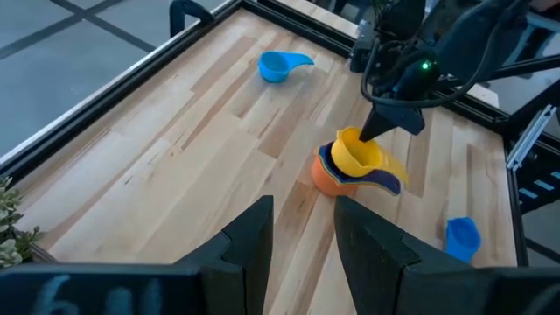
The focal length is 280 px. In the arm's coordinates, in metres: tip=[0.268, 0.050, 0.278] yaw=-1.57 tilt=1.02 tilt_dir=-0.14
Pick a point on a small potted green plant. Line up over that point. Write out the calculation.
Small potted green plant: at (18, 248)
Where the gripper would land: below the image
Error right in the image ≈ -0.164 m
Error up in the image ≈ 0.016 m
Image right, in the arm's axes = (cos(yaw), sin(yaw)) = (cos(-1.57), sin(-1.57)) = (0.001, -1.000)
Image up, in the arm's axes = (-sin(yaw), cos(yaw)) = (1.000, 0.001)
Move = error right * image right + error up * image up = -0.164 * (0.001, -1.000) + 0.016 * (1.000, 0.001) = (0.016, 0.164) m
New position = tip + move = (0.268, 0.050) + (0.016, 0.164) = (0.284, 0.214) m
Distance to move = sqrt(0.016^2 + 0.164^2) = 0.165 m
Lined up before moving (within 0.02 m)? 0.165 >= 0.02, so no
